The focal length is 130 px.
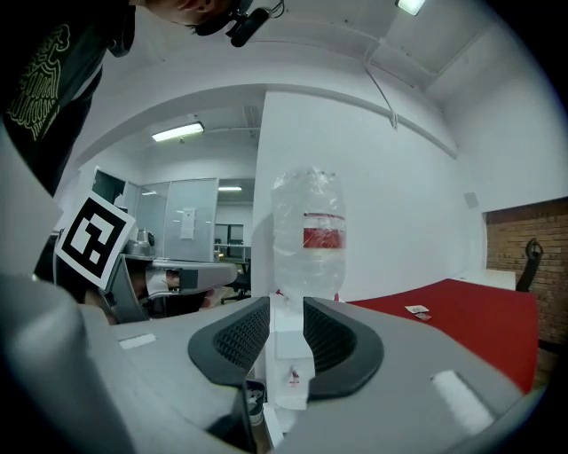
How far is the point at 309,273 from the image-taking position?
35.3 centimetres

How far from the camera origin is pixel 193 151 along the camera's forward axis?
8.037ft

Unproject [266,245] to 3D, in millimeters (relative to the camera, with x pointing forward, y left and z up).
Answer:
(620, 87, -79)

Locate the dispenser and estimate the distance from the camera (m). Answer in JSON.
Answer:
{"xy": [288, 347], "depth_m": 0.296}

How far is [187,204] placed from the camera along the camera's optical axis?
8.340 ft

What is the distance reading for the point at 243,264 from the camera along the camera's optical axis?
7.274ft

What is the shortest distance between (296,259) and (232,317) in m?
0.307

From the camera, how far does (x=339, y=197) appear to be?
0.387 metres

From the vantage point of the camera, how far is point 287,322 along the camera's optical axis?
13.17 inches

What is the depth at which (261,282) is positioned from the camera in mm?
606

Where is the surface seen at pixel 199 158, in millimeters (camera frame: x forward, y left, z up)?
(2453, 1891, 1546)

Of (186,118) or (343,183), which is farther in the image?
(186,118)

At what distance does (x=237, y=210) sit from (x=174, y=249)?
2243 millimetres

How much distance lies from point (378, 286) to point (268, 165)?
0.912 m

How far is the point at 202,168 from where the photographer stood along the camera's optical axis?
96.61 inches

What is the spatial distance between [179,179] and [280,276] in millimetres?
3305

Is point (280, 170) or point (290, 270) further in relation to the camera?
point (280, 170)

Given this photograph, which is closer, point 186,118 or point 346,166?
point 346,166
